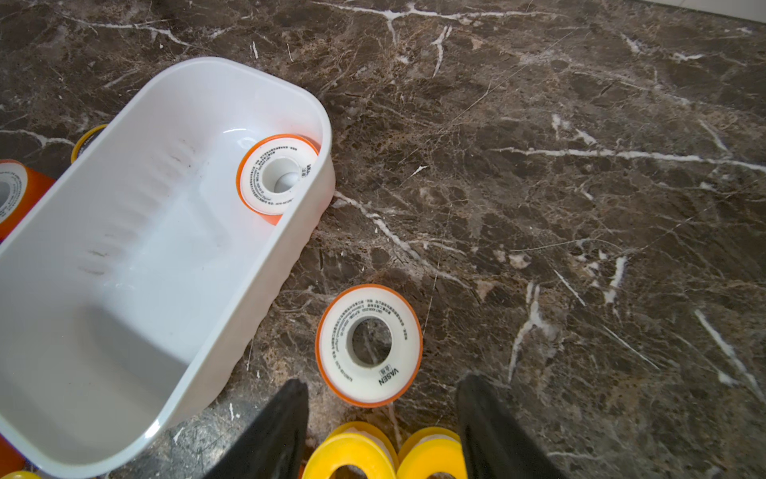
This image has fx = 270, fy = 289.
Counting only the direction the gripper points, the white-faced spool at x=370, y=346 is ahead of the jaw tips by 8.4 centimeters.
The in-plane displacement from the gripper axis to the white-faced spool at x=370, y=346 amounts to 1.0 centimeters to the left and 7.0 centimeters down.
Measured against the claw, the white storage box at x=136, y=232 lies left.
